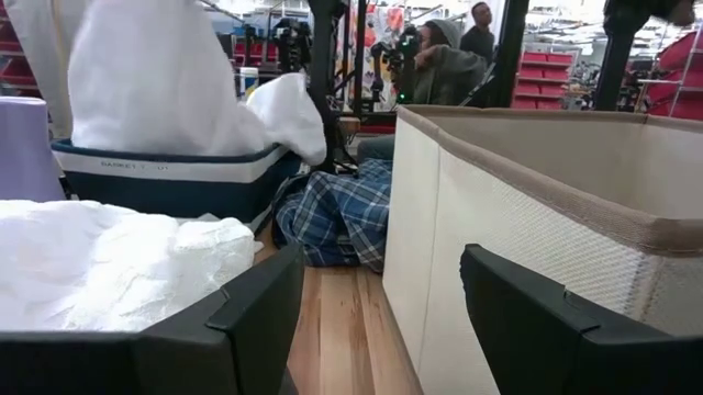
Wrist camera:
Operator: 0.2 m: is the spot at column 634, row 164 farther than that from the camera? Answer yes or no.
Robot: Yes
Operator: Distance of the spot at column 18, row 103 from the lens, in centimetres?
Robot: 31.5 cm
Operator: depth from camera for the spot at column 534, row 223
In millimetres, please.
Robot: 138 mm
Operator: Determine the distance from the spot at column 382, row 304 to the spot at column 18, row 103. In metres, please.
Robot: 0.390 m
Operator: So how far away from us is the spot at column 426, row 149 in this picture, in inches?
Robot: 9.6 in
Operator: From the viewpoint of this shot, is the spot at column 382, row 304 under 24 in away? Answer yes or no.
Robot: Yes
